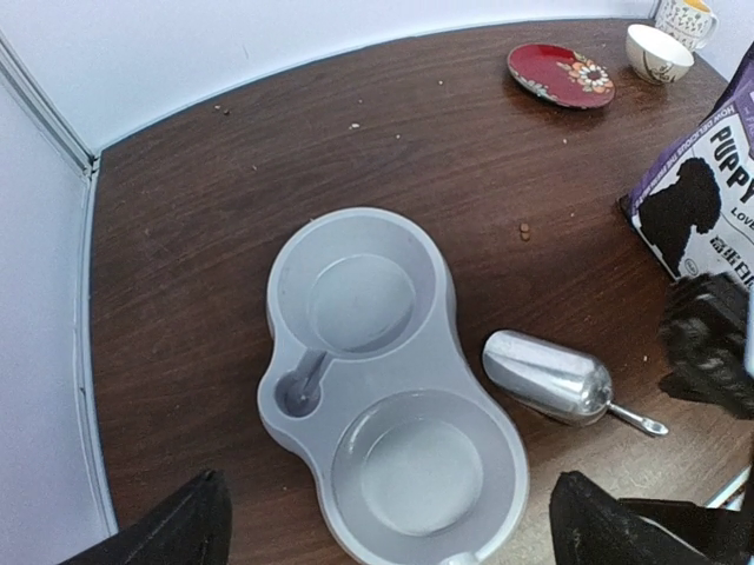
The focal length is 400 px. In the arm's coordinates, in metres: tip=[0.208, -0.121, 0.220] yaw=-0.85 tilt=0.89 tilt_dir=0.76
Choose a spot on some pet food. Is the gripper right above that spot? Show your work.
Pet food: pixel (689, 206)
Going straight down, the gripper lands at: (404, 486)
Error right in the image ~ 0.241 m
Error up in the image ~ 0.188 m
Image right, in the arm's axes = (cos(yaw), sin(yaw)) = (cos(-0.85), sin(-0.85)) = (0.660, -0.751)
Image up, in the arm's axes = (-sin(yaw), cos(yaw)) = (0.751, 0.660)
Move = error right * image right + error up * image up = 0.241 * (0.660, -0.751) + 0.188 * (0.751, 0.660) = (0.300, -0.057) m
Target = tip + move = (0.208, -0.121) + (0.300, -0.057) = (0.508, -0.178) m
Length of the move = sqrt(0.300**2 + (-0.057)**2) = 0.305 m
Lined up (within 0.02 m)? 0.305 >= 0.02, so no
